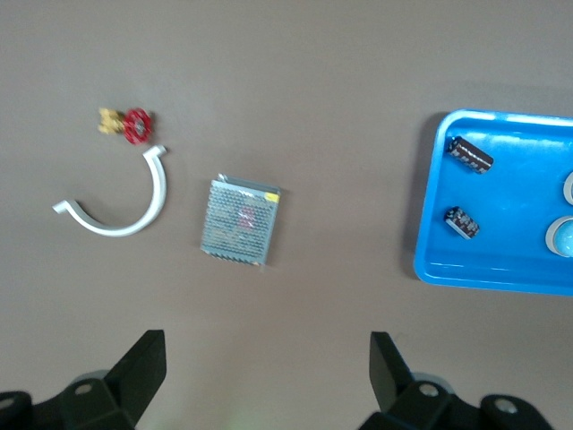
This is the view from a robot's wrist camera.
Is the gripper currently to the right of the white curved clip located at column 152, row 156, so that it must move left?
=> Yes
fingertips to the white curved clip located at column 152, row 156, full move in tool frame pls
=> Left 193 millimetres, up 124 millimetres, forward 361 millimetres
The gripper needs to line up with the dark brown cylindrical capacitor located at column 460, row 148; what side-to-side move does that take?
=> Right 254 millimetres
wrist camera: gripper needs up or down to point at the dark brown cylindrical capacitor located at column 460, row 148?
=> Up
